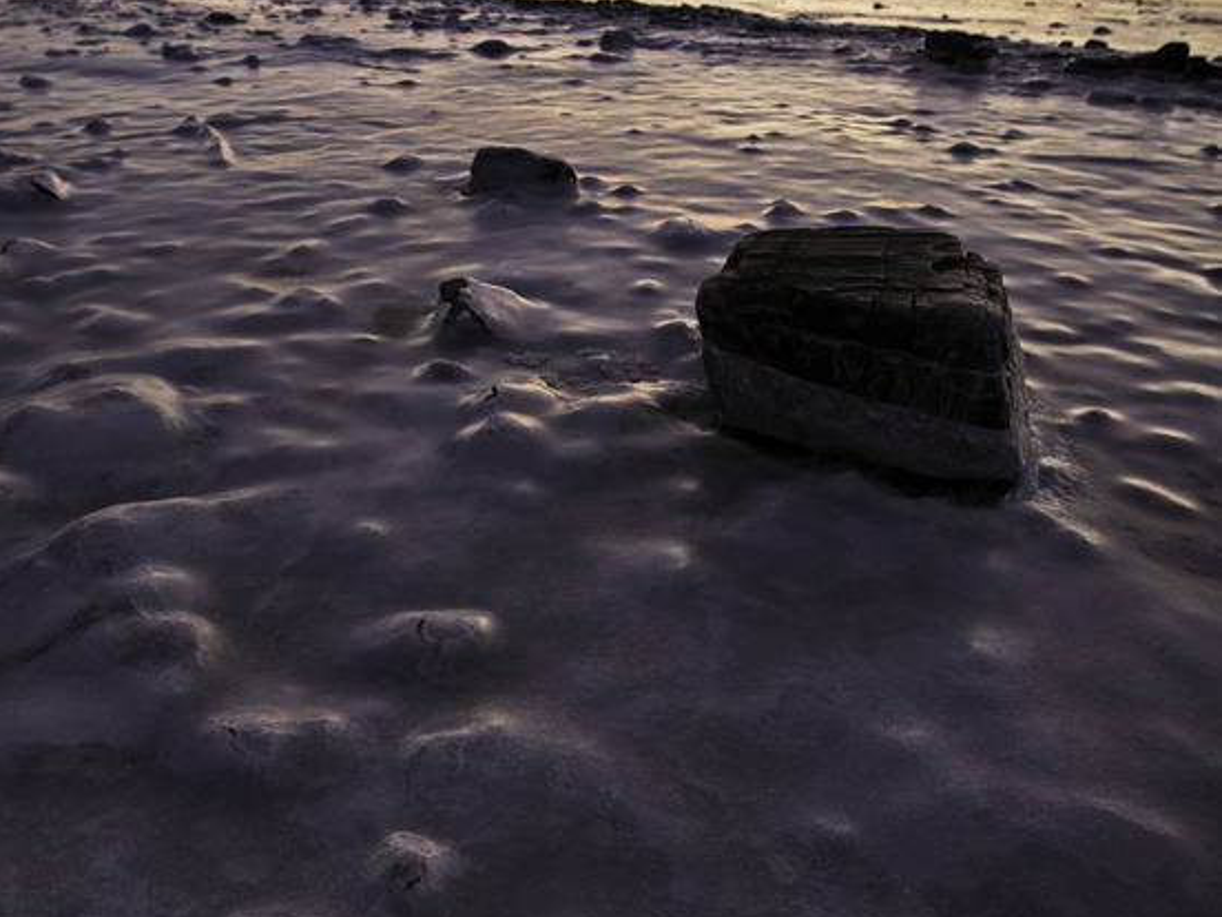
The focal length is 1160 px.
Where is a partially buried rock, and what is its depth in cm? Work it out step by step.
Location: (868, 351)
Opposite edges: (700, 293), (1023, 404)
Apparent size = sqrt((1023 - 700)^2 + (404 - 293)^2) = 342 px
Actual size: about 49.0 cm
Depth = focal length * actual size / apparent size = 1160 * 49.0 / 342 = 166.2 cm
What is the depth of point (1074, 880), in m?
1.040
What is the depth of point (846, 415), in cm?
166.8
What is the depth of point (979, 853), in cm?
106.3
